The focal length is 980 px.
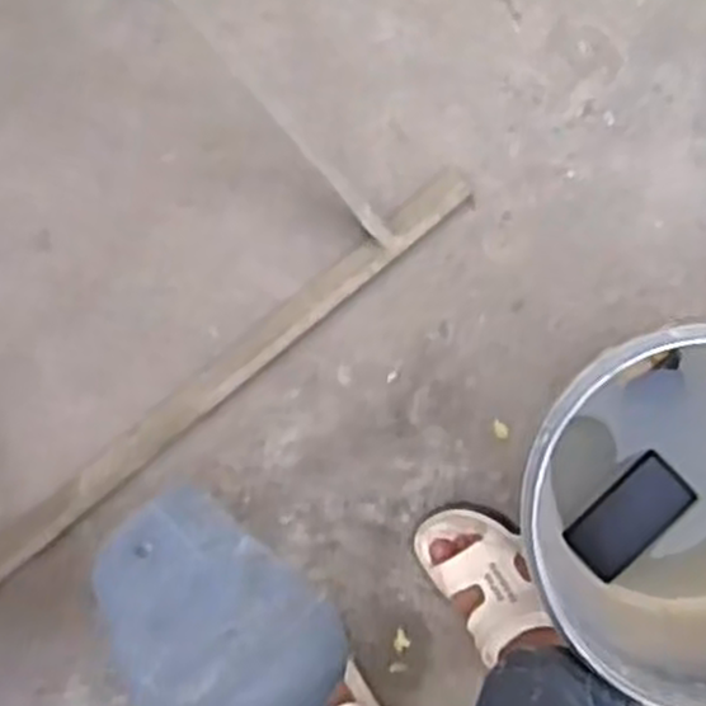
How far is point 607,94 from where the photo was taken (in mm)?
1083

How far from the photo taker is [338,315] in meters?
1.15

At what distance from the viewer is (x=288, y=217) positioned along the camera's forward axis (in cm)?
115.0

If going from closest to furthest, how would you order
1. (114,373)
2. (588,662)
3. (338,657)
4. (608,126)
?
(338,657)
(588,662)
(608,126)
(114,373)

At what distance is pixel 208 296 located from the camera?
1163mm

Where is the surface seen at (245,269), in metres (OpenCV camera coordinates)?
(-0.123, -0.098, 1.142)

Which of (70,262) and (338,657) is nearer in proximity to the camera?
(338,657)

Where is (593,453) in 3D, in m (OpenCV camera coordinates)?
(0.251, 0.104, 1.022)

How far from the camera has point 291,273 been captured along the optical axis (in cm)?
114.1

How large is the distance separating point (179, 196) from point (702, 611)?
0.74 metres

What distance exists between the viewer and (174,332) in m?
1.19

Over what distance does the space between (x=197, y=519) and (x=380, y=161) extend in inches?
23.95

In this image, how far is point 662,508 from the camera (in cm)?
100.5

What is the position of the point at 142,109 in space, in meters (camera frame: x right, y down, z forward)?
(-0.252, -0.293, 1.175)

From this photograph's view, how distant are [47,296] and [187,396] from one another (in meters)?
0.20

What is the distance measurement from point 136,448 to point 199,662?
2.113 ft

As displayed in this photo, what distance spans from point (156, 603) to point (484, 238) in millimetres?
660

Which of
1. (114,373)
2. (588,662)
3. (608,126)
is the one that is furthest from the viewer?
(114,373)

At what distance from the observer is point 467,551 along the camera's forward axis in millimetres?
1093

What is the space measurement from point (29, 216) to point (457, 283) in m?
0.50

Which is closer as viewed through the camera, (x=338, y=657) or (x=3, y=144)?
(x=338, y=657)

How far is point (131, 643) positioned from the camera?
1.832 feet

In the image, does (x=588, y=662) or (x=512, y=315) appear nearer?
(x=588, y=662)
